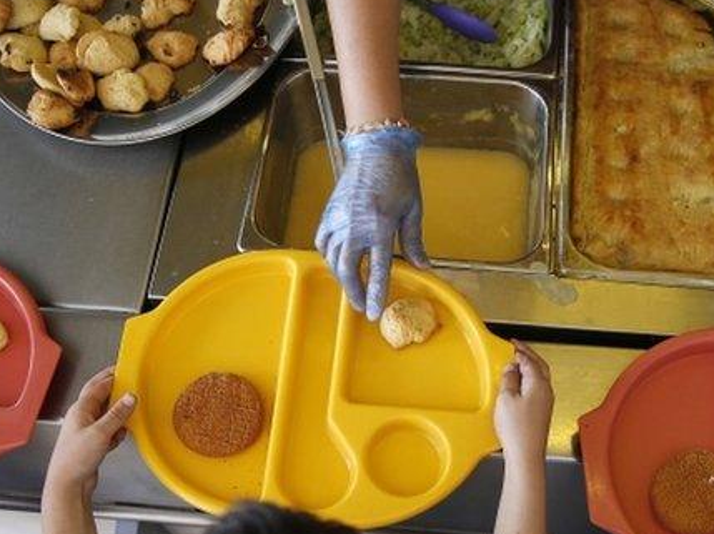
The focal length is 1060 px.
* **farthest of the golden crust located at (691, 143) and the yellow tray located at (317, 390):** The golden crust.
